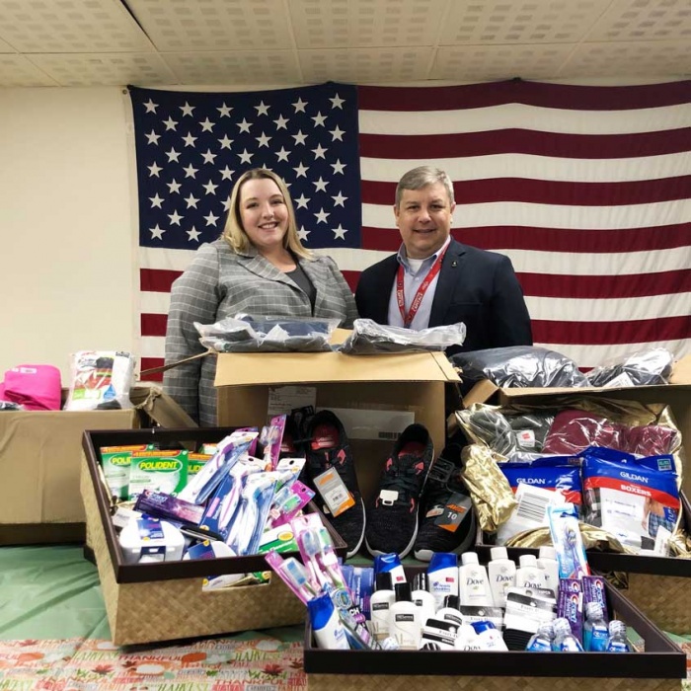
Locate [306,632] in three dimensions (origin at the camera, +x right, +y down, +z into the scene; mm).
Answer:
(-48, 350, 721)

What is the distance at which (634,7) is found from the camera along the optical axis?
8.27 ft

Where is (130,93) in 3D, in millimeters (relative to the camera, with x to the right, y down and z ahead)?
(-1138, -1337, 3135)

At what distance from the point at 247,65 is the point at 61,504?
2.37 meters

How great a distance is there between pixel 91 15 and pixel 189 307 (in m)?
1.66

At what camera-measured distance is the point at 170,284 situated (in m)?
3.16

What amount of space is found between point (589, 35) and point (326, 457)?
98.8 inches

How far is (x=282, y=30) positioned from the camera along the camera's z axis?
265 cm

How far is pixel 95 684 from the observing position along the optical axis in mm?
829

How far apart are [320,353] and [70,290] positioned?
2.41 m

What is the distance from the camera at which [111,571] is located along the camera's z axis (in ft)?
3.11

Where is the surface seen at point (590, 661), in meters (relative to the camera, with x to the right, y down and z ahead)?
(0.28, 0.37, 0.68)

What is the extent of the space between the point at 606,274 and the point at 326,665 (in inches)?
117

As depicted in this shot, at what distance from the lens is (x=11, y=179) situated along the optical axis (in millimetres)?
3215

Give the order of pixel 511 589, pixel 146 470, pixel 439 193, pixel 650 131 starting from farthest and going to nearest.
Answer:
pixel 650 131 → pixel 439 193 → pixel 146 470 → pixel 511 589

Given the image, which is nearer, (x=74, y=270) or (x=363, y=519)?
(x=363, y=519)

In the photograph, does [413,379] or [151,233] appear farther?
[151,233]

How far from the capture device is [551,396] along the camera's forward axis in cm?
137

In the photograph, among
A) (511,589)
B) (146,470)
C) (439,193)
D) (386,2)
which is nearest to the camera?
(511,589)

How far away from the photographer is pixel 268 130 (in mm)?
3135

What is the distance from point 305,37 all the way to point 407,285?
1443mm

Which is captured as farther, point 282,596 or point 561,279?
point 561,279

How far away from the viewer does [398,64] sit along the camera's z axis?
117 inches
